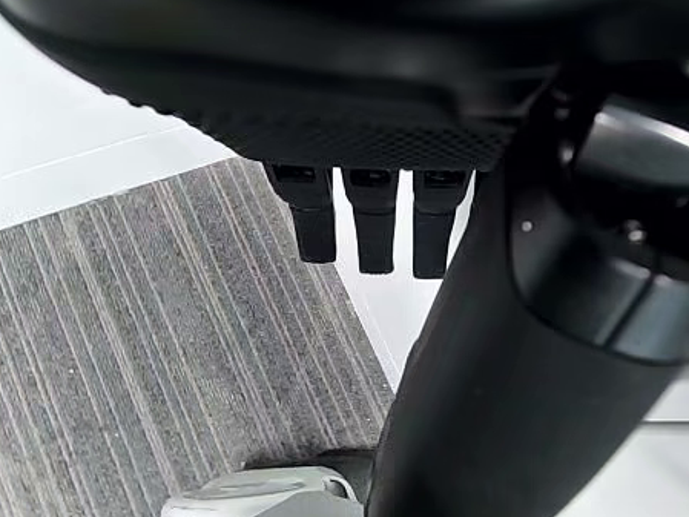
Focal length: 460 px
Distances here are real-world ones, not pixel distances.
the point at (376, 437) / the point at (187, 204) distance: 18.4in
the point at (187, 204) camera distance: 30.5in
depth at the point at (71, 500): 25.3in
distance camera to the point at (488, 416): 2.1in
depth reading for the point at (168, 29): 2.0in
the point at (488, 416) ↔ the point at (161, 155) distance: 30.8in
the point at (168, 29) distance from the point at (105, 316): 29.5in
